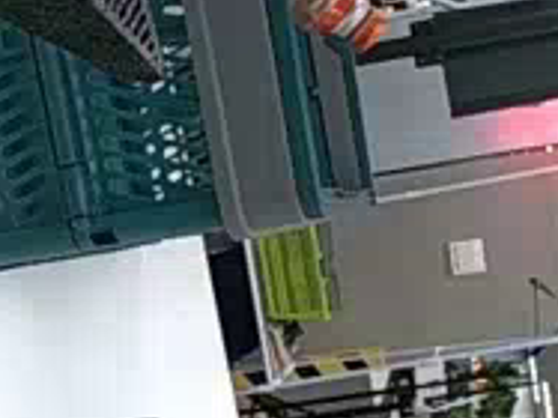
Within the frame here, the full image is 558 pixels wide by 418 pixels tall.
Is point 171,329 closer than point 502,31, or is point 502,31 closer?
point 171,329

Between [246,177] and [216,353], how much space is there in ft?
1.708

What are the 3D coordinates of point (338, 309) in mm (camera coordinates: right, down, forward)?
(208, 345, 2237)

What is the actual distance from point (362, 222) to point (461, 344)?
58.5cm

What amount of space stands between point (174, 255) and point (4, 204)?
37.1 centimetres

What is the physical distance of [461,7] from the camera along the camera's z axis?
1.595 meters

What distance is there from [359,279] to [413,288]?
20.4 centimetres

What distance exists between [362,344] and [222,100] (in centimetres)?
212.7

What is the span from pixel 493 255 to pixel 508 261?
0.194ft

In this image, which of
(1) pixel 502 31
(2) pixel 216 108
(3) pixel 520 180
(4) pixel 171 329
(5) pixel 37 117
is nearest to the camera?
(2) pixel 216 108

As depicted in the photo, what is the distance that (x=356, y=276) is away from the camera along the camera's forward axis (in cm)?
241.3

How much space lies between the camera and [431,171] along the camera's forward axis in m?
2.338

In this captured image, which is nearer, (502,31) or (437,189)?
(502,31)

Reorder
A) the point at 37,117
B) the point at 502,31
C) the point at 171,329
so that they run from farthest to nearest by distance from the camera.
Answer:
the point at 502,31
the point at 171,329
the point at 37,117

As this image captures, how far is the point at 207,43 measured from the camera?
38.6 cm

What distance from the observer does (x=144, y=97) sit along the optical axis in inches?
16.25

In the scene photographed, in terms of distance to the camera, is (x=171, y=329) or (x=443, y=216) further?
(x=443, y=216)

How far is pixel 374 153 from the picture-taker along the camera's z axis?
7.848ft

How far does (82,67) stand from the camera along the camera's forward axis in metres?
0.419

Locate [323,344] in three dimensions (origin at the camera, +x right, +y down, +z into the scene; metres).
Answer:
(0.172, 0.514, 2.451)

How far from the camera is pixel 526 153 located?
2.228m

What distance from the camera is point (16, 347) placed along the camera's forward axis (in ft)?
1.668

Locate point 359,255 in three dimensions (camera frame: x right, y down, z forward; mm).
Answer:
(303, 172, 2411)
